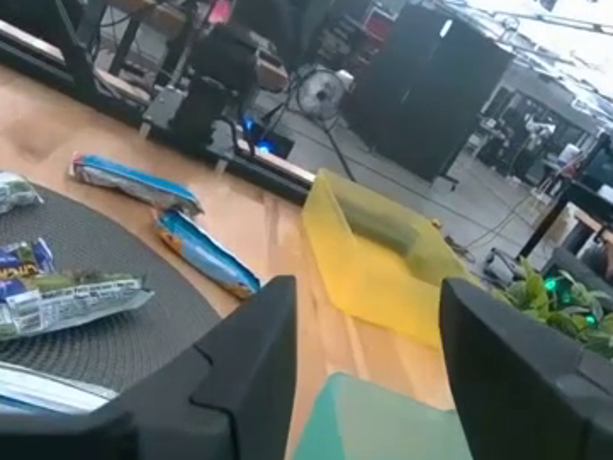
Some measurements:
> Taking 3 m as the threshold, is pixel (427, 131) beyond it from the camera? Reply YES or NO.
YES
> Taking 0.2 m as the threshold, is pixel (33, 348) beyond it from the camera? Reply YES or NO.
YES
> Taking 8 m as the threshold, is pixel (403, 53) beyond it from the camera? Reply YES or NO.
NO
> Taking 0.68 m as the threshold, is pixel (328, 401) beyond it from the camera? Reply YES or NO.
NO
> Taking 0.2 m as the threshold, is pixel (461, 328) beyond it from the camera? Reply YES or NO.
NO
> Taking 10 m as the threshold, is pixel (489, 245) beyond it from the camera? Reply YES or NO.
NO
